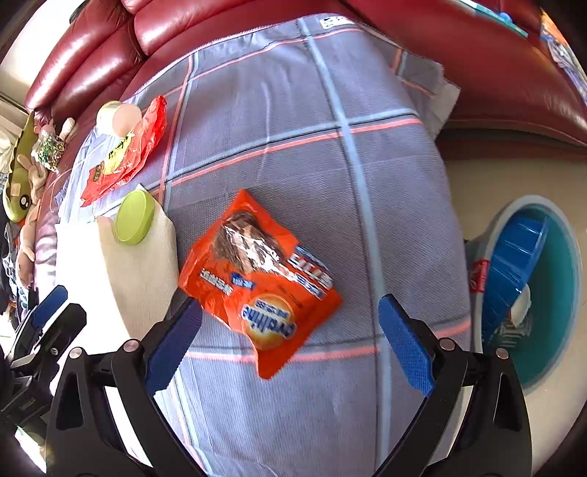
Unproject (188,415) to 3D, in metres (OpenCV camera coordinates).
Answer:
(-0.091, 0.160, 0.140)

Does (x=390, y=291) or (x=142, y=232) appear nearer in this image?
(x=390, y=291)

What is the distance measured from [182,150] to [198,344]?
17.9 centimetres

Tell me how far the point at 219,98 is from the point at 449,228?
0.791ft

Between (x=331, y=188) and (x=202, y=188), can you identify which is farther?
(x=202, y=188)

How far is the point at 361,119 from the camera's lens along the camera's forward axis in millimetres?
150

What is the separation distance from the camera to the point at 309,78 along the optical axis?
0.173 metres

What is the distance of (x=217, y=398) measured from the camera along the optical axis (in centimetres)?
13.7

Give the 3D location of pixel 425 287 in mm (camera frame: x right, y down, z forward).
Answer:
(82, 31, 118)

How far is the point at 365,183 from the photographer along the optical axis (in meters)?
0.140

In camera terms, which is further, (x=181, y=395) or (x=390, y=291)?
(x=181, y=395)

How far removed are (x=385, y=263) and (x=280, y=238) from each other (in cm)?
6.5

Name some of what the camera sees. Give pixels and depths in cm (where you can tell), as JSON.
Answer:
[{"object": "bin", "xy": [528, 290]}, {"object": "orange snack bag", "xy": [261, 279], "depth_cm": 12.7}]

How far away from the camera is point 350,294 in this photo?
13.0 cm

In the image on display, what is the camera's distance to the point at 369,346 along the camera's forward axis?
120 millimetres

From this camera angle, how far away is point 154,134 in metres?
0.179

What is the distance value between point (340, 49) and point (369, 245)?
207 millimetres

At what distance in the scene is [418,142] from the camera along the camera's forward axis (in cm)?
13.4
